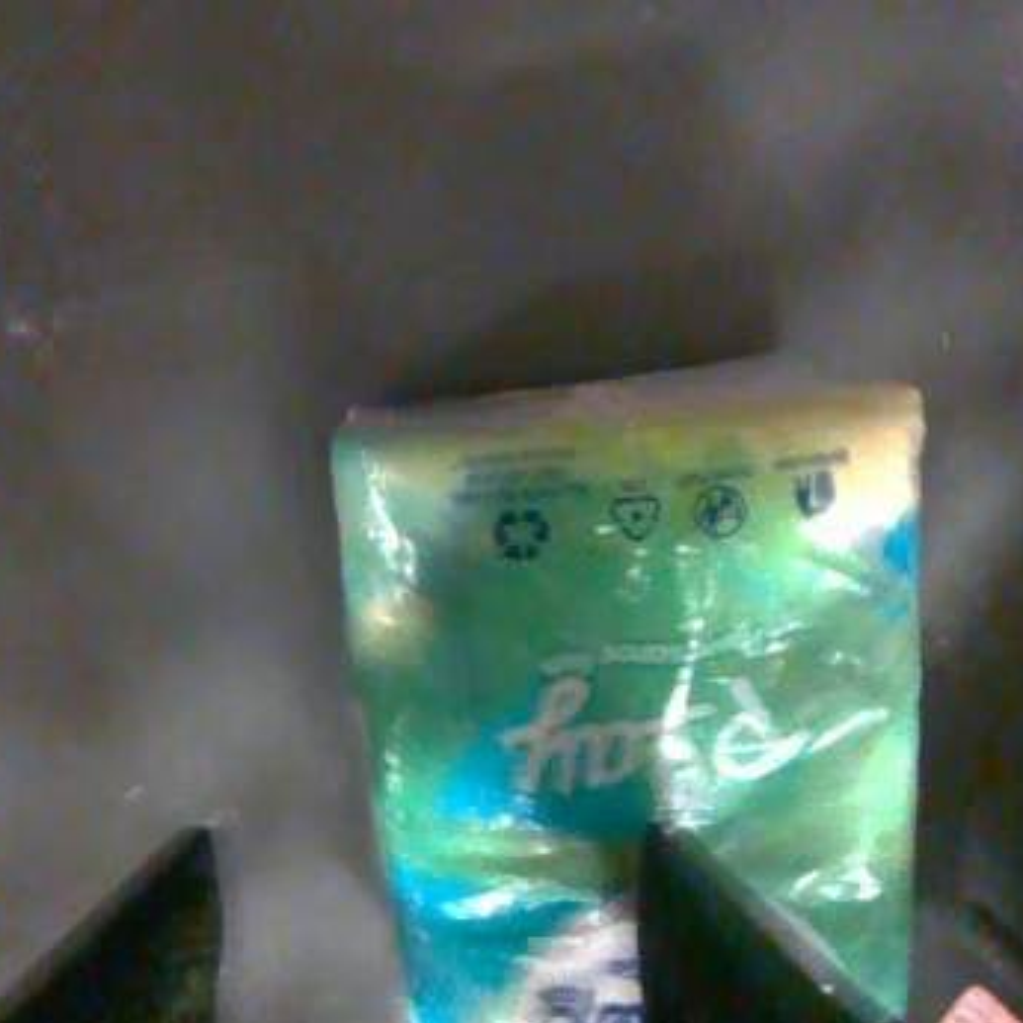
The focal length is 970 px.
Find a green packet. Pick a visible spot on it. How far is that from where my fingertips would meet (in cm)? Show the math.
Where the fingertips would meet: at (424, 876), depth ~ 9.5 cm
Green packet: at (671, 597), depth ~ 8.5 cm
Forward = object depth - fingertip depth = 8.5 - 9.5 = -1.0 cm
Right of the fingertips ~ 2.2 cm
Down from the fingertips ~ -2.8 cm
Total distance = sqrt(forward**2 + right**2 + down**2) = sqrt((-1.0)**2 + 2.2**2 + (-2.8)**2) = 3.7 cm
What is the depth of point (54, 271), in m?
0.10
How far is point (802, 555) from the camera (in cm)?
8.5
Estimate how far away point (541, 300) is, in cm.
10.3
